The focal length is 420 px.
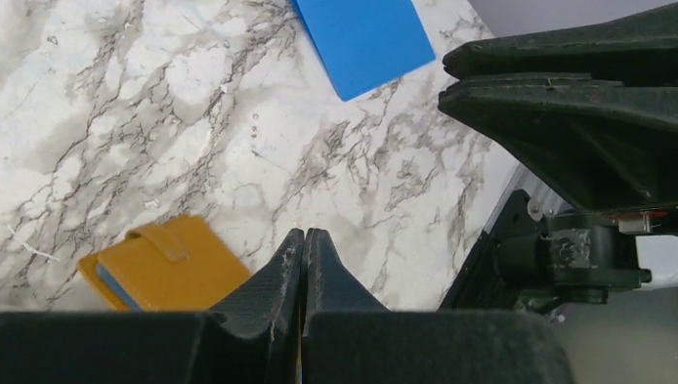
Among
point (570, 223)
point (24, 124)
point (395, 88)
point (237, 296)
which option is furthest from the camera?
point (395, 88)

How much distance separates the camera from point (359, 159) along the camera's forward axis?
17.18 inches

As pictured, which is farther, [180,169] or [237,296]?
[180,169]

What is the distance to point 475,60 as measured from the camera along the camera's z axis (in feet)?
0.441

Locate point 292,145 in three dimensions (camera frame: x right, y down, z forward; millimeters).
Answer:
(-44, -45, 401)

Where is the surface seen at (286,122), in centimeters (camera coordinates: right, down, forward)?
(-5.0, -6.6, 40.2)

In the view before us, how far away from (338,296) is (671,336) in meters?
0.812

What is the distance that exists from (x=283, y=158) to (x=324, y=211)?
0.063 m

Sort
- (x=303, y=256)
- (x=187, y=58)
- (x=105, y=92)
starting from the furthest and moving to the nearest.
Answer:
(x=187, y=58), (x=105, y=92), (x=303, y=256)

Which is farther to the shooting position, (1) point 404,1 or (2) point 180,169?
(1) point 404,1

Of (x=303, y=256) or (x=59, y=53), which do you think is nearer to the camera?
(x=303, y=256)

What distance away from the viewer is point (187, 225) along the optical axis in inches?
12.88

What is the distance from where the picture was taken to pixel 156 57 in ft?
1.150

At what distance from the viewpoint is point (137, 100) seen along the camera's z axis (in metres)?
0.336

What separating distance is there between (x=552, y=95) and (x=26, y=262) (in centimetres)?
32.5

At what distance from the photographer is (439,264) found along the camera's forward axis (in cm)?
46.5

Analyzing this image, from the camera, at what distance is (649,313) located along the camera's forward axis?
2.142ft

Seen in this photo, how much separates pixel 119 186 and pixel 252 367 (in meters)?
0.314

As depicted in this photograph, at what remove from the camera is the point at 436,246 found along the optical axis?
46.7cm

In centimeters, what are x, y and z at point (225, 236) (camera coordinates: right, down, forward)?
(-9.5, 3.7, 35.2)

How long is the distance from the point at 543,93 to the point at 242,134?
0.296 m

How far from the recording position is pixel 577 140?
0.131 metres

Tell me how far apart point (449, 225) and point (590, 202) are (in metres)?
0.333
